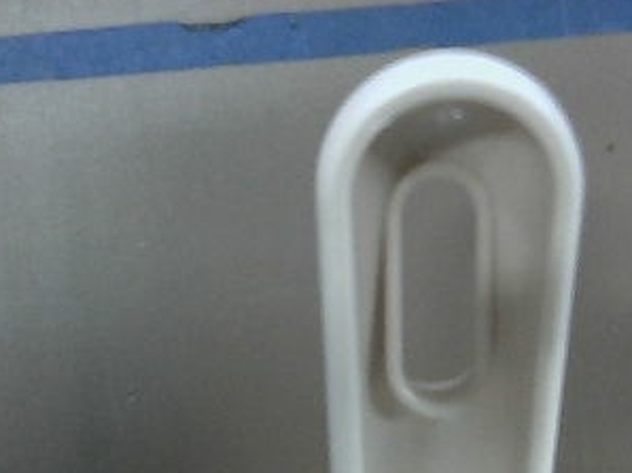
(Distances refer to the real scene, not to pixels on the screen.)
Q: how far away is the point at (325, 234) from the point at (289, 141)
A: 3.3 inches
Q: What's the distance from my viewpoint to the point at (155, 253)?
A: 8.6 inches
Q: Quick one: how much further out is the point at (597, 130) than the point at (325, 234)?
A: 3.0 inches
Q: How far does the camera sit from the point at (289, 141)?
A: 8.4 inches
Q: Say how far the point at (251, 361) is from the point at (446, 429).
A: 2.9 inches
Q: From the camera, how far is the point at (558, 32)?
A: 8.3 inches
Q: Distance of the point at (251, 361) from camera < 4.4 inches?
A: no
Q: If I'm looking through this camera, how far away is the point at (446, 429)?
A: 5.9 inches
